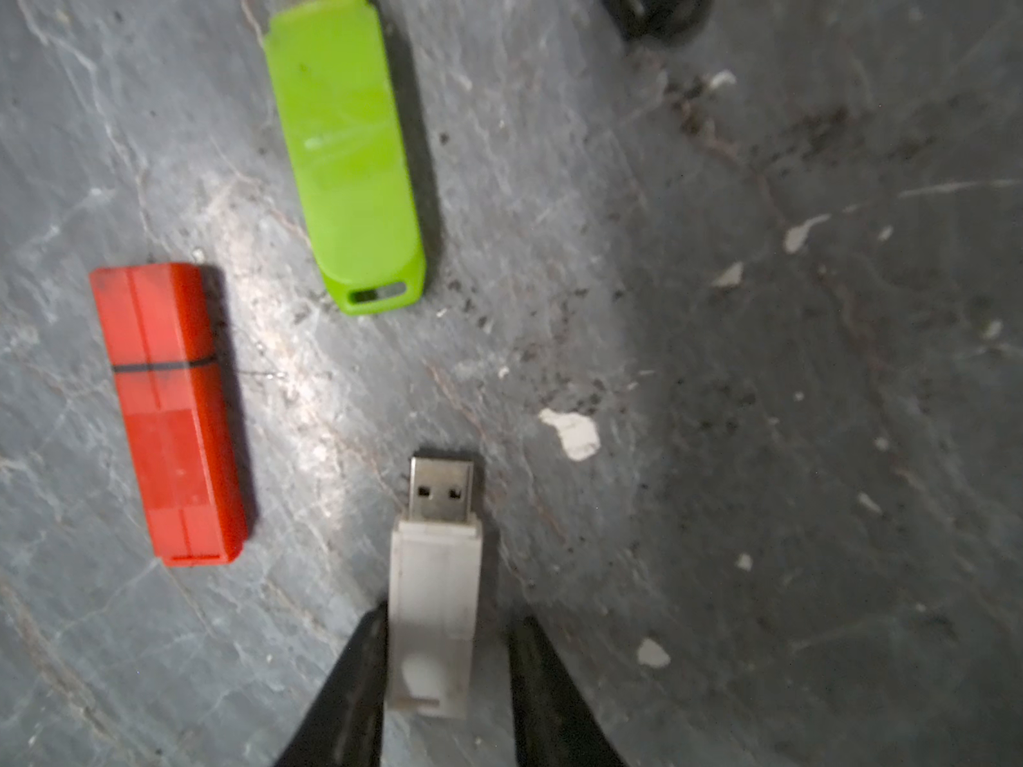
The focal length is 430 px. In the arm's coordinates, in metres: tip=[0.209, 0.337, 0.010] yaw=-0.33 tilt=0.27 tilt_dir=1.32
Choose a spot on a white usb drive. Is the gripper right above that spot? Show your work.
White usb drive: at (436, 602)
Where the gripper would land: (456, 633)
Offset right in the picture ≈ -0.004 m
Offset up in the picture ≈ 0.011 m
Picture right, in the arm's axes = (cos(yaw), sin(yaw)) = (cos(-0.33), sin(-0.33)) = (0.946, -0.324)
Picture up, in the arm's axes = (-sin(yaw), cos(yaw)) = (0.324, 0.946)
Move = offset right * picture right + offset up * picture up = -0.004 * (0.946, -0.324) + 0.011 * (0.324, 0.946) = (0.000, 0.012) m
Target = tip + move = (0.209, 0.337) + (0.000, 0.012) = (0.209, 0.349) m
Length of the move = sqrt(0.000^2 + 0.012^2) = 0.012 m
Lined up (within 0.02 m)? 0.012 < 0.02, so yes
